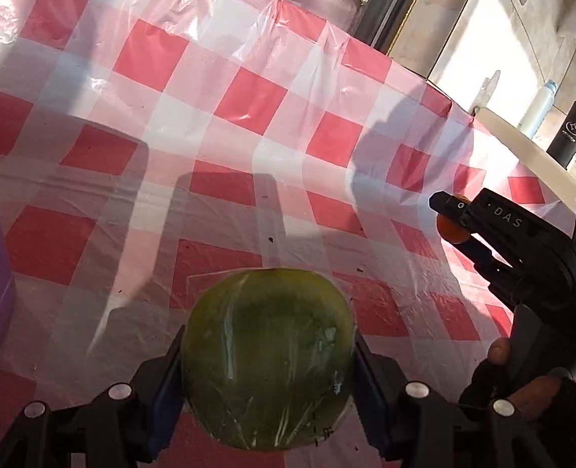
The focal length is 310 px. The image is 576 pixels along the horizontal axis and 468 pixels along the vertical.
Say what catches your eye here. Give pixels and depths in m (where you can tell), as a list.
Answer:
- dark bottle (571, 132)
- orange (448, 229): 0.235 m
- pale bottle (538, 106)
- red-and-white checked tablecloth (181, 90): 0.256 m
- white ledge (574, 185)

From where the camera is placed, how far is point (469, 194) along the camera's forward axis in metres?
0.396

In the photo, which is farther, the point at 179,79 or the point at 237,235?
the point at 179,79

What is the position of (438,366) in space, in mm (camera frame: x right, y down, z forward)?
(114, 96, 197)

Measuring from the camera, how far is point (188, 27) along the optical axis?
0.223 meters

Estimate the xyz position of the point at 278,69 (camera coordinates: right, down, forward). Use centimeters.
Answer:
(-0.7, -16.0, 27.1)

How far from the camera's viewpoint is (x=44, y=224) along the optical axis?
0.148 m

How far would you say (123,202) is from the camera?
193mm

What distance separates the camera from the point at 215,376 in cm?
7.8

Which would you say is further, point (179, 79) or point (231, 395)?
point (179, 79)

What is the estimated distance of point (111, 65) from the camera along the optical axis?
8.55 inches

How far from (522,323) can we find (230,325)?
16.7 centimetres

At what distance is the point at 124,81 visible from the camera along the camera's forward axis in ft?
0.752

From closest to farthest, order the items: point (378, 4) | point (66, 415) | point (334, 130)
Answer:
point (66, 415) < point (334, 130) < point (378, 4)

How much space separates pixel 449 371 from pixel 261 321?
193 millimetres

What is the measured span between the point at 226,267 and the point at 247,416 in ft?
0.398

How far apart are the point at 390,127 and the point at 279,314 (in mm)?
324

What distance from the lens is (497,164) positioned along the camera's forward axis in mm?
387
